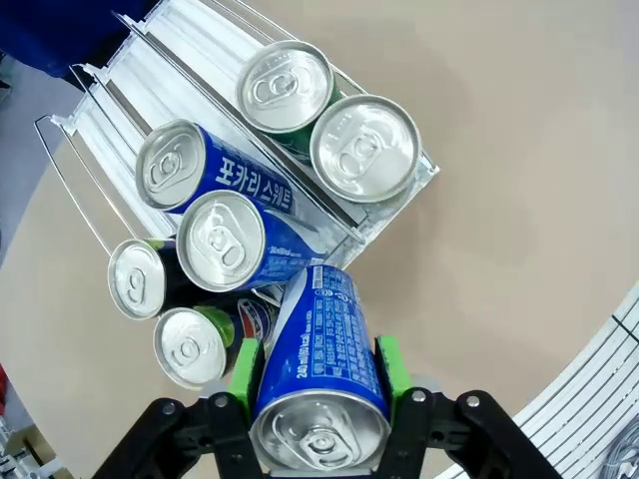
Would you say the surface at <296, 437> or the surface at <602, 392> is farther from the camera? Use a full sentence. Checking the surface at <296, 437> against the surface at <602, 392>, the farther from the camera turns out to be the surface at <602, 392>.
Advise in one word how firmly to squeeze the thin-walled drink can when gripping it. Gently
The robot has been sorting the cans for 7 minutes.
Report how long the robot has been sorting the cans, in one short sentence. The robot has been sorting the cans for 7 minutes.
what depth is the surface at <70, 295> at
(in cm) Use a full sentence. From the viewpoint of this photo, the surface at <70, 295> is 37.8 cm away.
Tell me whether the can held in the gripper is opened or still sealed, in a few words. Still sealed
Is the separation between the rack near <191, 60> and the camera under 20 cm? No.
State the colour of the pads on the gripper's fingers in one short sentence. The gripper's finger pads are green.
